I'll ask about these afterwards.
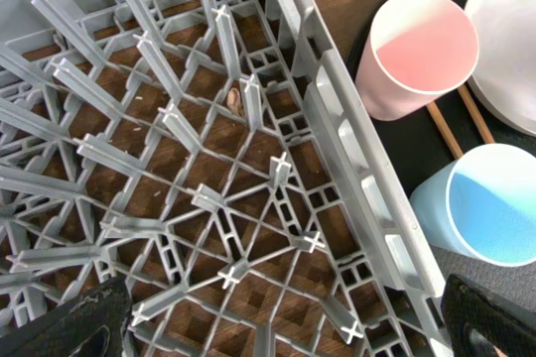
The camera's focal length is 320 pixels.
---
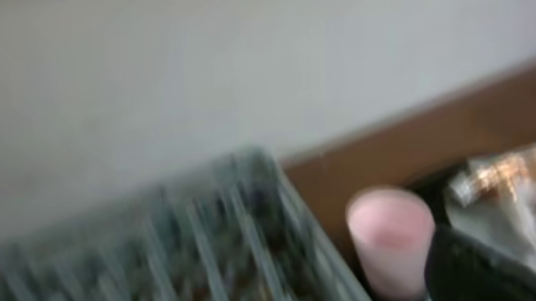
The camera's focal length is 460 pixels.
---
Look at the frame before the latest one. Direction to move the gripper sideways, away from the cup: left.
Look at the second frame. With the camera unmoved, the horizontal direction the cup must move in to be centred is left.
